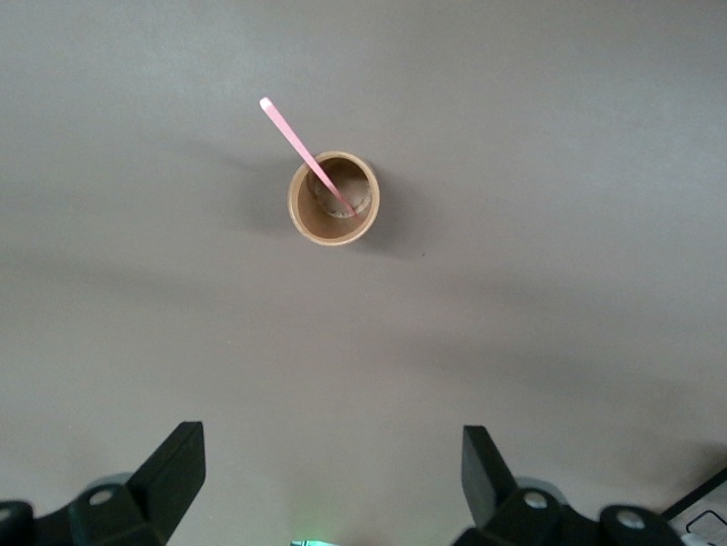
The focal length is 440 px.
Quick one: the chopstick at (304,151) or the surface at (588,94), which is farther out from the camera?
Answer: The surface at (588,94)
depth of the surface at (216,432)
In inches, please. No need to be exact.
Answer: About 24 inches
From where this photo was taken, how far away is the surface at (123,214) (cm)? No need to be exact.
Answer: About 52 centimeters
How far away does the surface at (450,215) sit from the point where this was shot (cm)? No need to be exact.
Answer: About 51 centimeters
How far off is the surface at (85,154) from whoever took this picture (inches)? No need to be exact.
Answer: About 20 inches
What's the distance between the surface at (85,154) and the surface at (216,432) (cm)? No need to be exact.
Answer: About 39 centimeters
